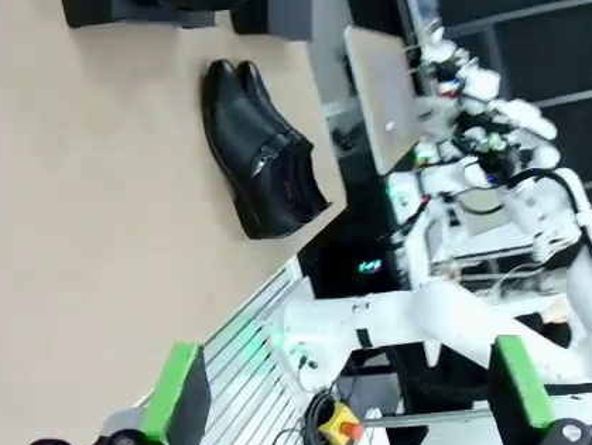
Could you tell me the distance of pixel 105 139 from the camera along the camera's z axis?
523 mm

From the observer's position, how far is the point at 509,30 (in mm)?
4119

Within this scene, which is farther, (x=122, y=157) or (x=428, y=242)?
(x=428, y=242)

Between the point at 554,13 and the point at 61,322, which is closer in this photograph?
the point at 61,322

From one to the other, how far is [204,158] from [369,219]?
1.405m

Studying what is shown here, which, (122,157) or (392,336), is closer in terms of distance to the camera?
(122,157)

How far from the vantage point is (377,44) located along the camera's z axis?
2.281 metres

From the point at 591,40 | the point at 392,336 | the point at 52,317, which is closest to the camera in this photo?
the point at 52,317

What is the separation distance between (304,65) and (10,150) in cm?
79.8

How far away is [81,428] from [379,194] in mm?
1674

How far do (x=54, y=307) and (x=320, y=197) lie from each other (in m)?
0.459

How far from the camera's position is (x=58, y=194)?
1.487 feet

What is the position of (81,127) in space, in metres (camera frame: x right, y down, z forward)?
(-0.223, -0.095, 0.491)

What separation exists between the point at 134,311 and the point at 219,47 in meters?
0.449

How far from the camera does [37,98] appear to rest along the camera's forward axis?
0.439 m

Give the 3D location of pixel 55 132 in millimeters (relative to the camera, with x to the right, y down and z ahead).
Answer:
(-236, -86, 459)

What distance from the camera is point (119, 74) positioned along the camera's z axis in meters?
0.555

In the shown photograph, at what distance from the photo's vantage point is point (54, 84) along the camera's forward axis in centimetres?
46.1

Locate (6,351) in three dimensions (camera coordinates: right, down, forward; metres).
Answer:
(-0.240, 0.105, 0.367)

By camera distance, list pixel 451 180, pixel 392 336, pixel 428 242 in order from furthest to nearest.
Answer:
1. pixel 428 242
2. pixel 451 180
3. pixel 392 336

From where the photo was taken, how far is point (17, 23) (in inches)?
16.55

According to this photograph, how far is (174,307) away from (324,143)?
0.639m

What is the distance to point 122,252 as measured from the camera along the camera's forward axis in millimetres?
520
